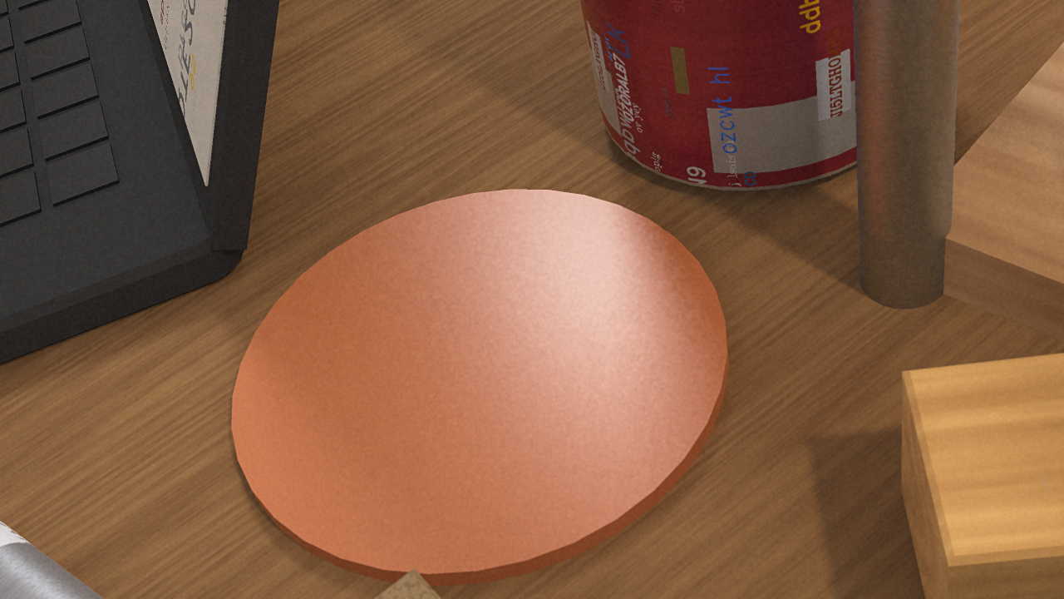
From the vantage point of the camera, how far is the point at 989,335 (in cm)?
26.8

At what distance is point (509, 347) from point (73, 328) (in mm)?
101

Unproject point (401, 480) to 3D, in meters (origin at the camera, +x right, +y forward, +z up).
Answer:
(-0.025, 0.265, -0.034)

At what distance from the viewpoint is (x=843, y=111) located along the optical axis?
0.290 metres

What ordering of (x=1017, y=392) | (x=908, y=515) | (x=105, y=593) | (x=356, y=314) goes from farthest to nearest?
1. (x=356, y=314)
2. (x=105, y=593)
3. (x=908, y=515)
4. (x=1017, y=392)

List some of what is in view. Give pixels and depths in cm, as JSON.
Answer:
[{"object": "coaster", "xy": [480, 387], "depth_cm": 27.7}]

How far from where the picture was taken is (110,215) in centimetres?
32.4

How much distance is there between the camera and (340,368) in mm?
288

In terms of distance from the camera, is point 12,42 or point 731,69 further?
point 12,42

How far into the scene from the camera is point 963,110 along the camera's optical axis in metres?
0.314

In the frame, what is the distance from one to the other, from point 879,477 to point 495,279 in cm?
9.1

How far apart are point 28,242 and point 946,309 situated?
202 mm

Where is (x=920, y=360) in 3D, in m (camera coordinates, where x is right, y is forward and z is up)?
(0.073, 0.267, -0.012)

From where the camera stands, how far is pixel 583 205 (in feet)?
1.013

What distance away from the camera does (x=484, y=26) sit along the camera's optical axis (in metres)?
0.371

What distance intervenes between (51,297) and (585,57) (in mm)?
140

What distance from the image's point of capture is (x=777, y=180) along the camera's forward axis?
300mm

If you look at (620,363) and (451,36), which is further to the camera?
(451,36)
